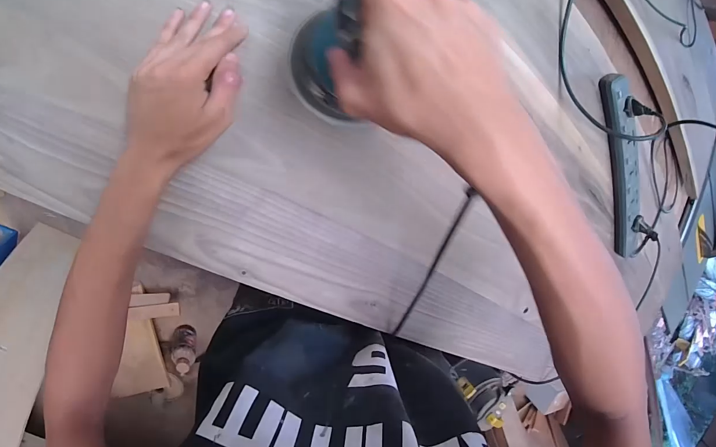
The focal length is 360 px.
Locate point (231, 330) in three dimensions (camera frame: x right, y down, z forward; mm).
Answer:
(-172, 144, 454)

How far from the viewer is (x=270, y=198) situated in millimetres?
337

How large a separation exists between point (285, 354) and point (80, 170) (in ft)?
0.916

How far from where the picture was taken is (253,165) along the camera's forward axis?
32.4 cm

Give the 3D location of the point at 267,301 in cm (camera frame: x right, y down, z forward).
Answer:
(-13.4, 11.4, 51.1)

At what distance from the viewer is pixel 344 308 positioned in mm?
407

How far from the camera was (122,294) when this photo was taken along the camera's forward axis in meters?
0.253

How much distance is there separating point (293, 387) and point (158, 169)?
0.761ft

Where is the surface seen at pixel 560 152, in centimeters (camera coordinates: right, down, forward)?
(28.8, -10.9, 44.5)

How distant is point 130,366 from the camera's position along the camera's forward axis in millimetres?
1002

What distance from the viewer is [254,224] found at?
0.339 meters

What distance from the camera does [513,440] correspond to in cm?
184.8

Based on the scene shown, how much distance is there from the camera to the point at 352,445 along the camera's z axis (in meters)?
0.245

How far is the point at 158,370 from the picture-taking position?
1051 millimetres
